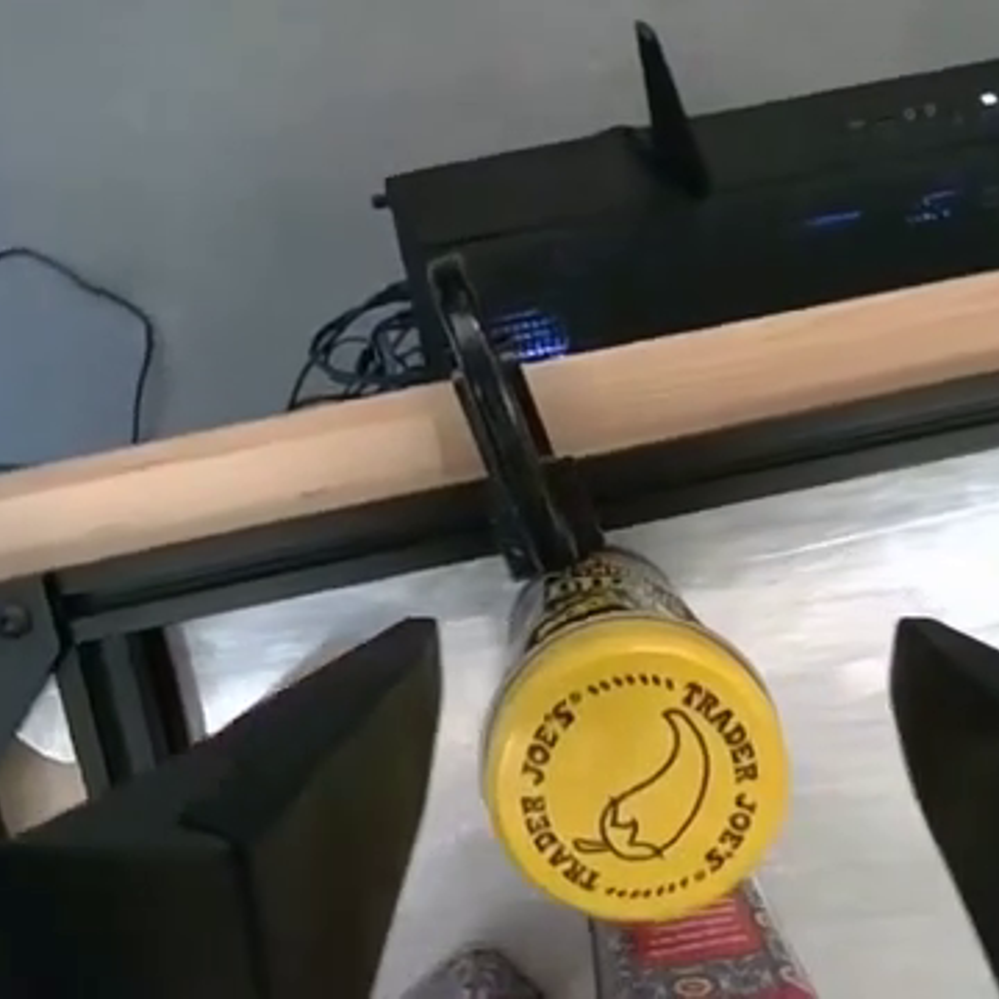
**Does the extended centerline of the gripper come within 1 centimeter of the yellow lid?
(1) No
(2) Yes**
(1) No

